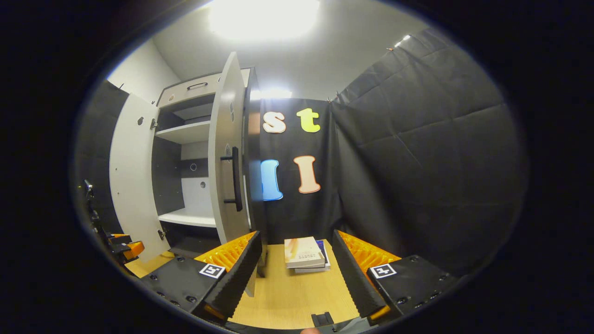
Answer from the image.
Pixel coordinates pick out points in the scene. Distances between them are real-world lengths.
The point at column 213, row 112 and the point at column 296, row 224 are 925 millimetres apart.
Relative to the camera, the point at column 378, row 114 sits at a depth of 698 millimetres.
The camera is separated from the point at column 278, row 133 by 1063 millimetres.
Comparing how far the point at column 296, row 224 and the point at column 332, row 258 are from the camera, the nearer is the point at column 332, row 258.
Looking at the point at column 267, row 216 and the point at column 266, row 261, the one further back is the point at column 267, row 216.
